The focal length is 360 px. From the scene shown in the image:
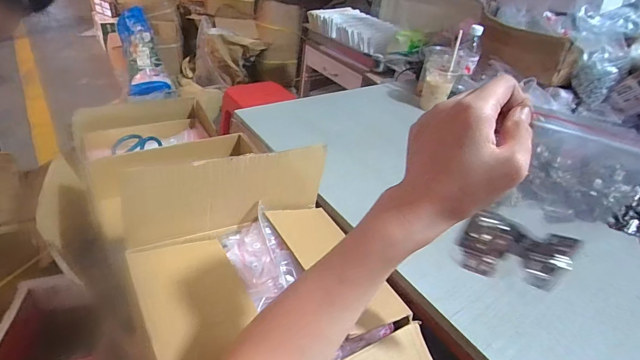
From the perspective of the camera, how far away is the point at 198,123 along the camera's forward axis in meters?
1.062

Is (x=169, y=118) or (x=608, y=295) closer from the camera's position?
(x=608, y=295)

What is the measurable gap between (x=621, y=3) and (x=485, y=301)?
35.61 inches

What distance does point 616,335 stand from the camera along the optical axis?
0.488 m

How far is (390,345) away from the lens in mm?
443

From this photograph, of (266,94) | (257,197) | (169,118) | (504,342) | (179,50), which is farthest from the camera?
(179,50)

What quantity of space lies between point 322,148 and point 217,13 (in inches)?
81.25

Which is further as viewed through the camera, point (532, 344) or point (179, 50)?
point (179, 50)

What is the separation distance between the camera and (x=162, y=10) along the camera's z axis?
223.3cm

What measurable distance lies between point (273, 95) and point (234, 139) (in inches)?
37.30

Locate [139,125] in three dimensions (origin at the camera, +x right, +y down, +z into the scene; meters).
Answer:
(-0.522, -0.158, 1.030)

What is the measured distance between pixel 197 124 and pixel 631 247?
3.482 ft

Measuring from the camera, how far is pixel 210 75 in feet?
7.363

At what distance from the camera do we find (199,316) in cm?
42.0

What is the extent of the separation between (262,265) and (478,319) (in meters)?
0.299

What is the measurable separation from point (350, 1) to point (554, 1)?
1872 mm

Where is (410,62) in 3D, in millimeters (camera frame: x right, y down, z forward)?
(332, -432, 1307)

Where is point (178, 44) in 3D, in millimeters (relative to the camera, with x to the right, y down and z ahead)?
(-935, -896, 2359)

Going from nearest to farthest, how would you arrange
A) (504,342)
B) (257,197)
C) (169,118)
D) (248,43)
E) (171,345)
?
(171,345) → (504,342) → (257,197) → (169,118) → (248,43)

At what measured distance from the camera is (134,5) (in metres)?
2.145

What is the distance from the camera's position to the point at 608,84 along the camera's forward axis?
0.877 meters

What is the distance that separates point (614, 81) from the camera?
34.38 inches

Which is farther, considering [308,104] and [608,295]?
[308,104]
